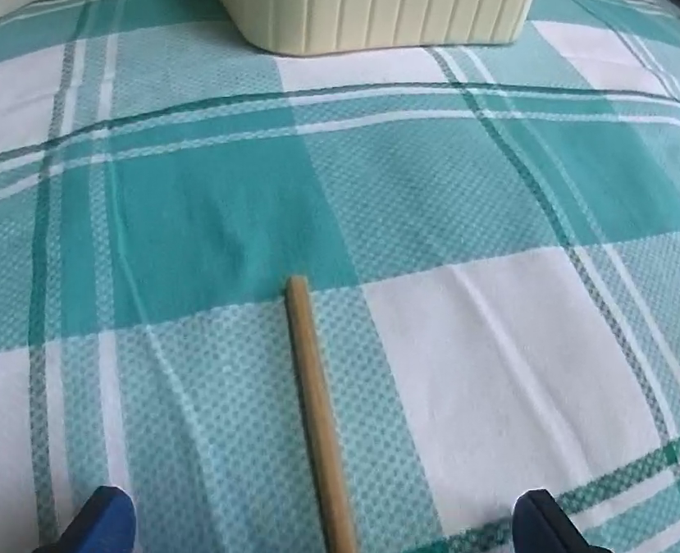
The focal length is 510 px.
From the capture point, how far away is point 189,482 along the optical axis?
0.108 m

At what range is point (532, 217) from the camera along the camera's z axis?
0.170m

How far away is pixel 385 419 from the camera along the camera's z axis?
0.402 feet

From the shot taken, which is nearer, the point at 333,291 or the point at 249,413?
the point at 249,413

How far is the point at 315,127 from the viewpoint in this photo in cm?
18.5

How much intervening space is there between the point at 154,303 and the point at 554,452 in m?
0.117

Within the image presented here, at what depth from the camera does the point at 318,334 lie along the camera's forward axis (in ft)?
0.441

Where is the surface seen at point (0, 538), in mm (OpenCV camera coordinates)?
(-84, 61, 92)

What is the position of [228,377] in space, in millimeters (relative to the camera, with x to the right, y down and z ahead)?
(-28, 25, 125)

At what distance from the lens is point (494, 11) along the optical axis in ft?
0.745

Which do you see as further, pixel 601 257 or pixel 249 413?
pixel 601 257

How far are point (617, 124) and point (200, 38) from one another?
8.13 inches

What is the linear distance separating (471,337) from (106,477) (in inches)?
4.09

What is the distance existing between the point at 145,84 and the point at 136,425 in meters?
0.148

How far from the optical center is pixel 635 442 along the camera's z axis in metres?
0.124

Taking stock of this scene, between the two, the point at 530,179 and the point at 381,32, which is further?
the point at 381,32

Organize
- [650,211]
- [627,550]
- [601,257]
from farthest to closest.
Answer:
[650,211] → [601,257] → [627,550]

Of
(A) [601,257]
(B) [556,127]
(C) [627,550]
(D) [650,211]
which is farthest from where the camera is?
(B) [556,127]

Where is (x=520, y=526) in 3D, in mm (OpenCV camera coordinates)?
(42, 55, 100)

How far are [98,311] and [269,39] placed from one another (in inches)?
5.67

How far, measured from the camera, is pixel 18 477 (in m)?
0.101

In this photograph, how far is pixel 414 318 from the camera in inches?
5.54
